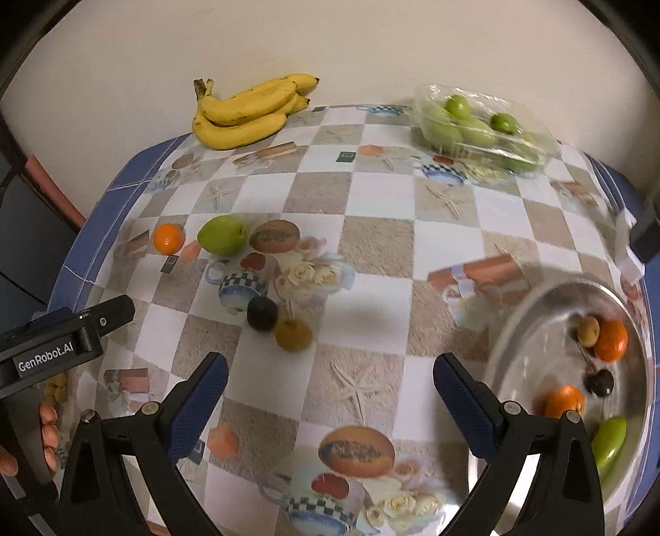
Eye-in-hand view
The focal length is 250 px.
Q: Please tell me the depth of the surface at (230,296) as seen from the camera.
1. 5.7 cm
2. 11.3 cm
3. 22.3 cm
4. 2.9 cm
A: 3
Q: Compared with the green fruit at (221,233), is the steel bowl at (533,313) farther from the camera?
1. No
2. Yes
A: 1
Q: What's the straight distance from the dark round fruit at (262,313) over to the green fruit at (221,233)?
1. 9.1 cm
2. 16.7 cm
3. 5.0 cm
4. 30.5 cm
A: 1
Q: From the surface at (354,398), how far is the surface at (156,124)?
1. 32.7 cm
2. 69.0 cm
A: 2
Q: does the camera sit more than 20 cm from the surface at (354,398)
1. Yes
2. No
A: 2
Q: Let me know the depth of the dark round fruit at (262,313).
1. 18.9 cm
2. 49.4 cm
3. 11.7 cm
4. 30.5 cm
A: 1
Q: Please report how much more distance separates the camera from the surface at (209,189) than from the brown round fruit at (293,335).
1. 21.1 cm
2. 34.9 cm
3. 57.5 cm
4. 12.8 cm
A: 4
